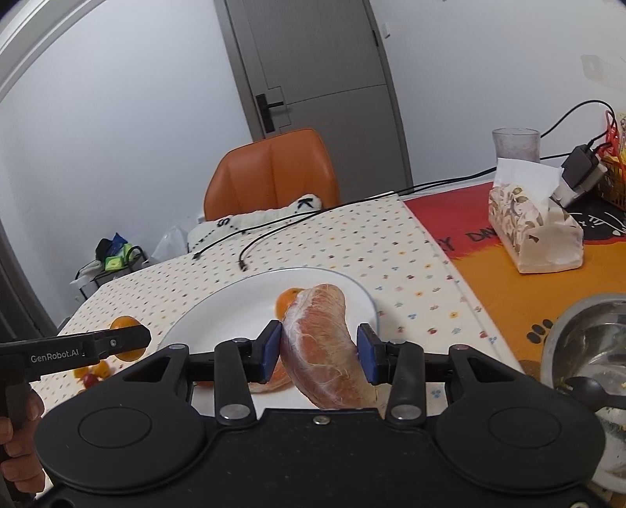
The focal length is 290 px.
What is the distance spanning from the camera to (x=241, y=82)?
1415mm

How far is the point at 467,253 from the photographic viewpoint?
0.32 meters

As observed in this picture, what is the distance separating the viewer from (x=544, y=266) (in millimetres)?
242

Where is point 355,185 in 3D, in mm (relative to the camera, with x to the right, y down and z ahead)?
(210, -454, 1767)

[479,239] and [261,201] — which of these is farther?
[261,201]

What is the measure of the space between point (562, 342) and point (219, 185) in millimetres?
975

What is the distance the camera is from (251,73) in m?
1.40

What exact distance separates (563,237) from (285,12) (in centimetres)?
179.1

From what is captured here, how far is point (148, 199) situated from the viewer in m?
1.66

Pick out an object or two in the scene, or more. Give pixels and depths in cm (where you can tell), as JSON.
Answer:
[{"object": "steel bowl", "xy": [587, 336]}, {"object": "peeled pomelo wedge", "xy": [325, 344], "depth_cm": 11.3}]

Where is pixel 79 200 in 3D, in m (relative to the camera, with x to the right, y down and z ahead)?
(-1.781, -0.426, 1.566)

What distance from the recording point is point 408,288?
0.29m

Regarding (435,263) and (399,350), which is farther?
(435,263)

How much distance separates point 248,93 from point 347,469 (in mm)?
1770

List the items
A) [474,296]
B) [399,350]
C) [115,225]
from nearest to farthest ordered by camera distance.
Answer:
1. [399,350]
2. [474,296]
3. [115,225]

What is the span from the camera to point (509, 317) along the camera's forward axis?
8.60 inches

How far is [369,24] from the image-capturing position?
1.31 metres

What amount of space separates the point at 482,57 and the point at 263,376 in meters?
1.03
